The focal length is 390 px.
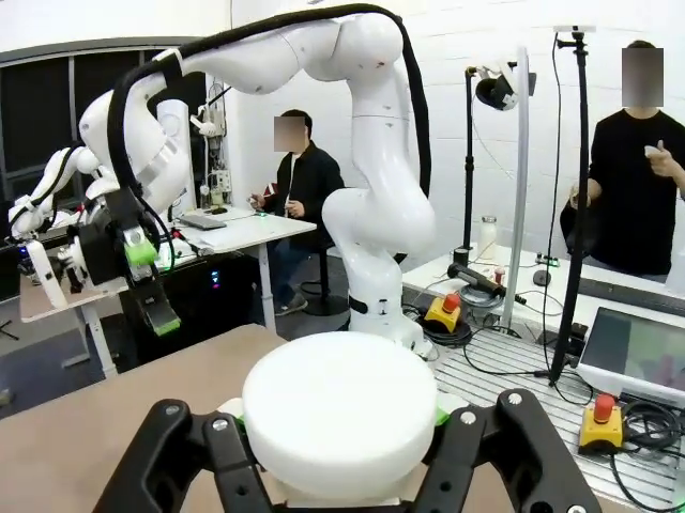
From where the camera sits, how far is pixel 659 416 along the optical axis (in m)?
0.538

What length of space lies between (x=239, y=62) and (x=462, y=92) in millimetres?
2432

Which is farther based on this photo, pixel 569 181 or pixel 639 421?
pixel 569 181

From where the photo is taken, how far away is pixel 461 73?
7.993 ft

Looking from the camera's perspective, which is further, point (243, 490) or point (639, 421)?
point (639, 421)

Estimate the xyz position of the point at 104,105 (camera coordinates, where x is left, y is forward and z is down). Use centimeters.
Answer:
(29.6, 39.4, -19.9)

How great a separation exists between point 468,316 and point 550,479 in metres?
1.019

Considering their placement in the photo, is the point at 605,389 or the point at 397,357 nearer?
the point at 397,357

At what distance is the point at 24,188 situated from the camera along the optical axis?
3.141m

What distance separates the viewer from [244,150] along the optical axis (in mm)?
4503

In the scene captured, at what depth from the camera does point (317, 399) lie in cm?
10.3

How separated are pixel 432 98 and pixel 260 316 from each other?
1998mm

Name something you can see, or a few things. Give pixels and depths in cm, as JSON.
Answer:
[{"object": "white cap", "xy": [336, 402], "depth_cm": 10.1}]

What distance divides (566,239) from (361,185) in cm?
192.6

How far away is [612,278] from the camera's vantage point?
114.3 cm

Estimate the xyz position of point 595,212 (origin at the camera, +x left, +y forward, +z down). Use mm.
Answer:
(-1083, 1390, -221)

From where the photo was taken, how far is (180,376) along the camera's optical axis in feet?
2.048

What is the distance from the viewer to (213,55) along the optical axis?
45.7 centimetres
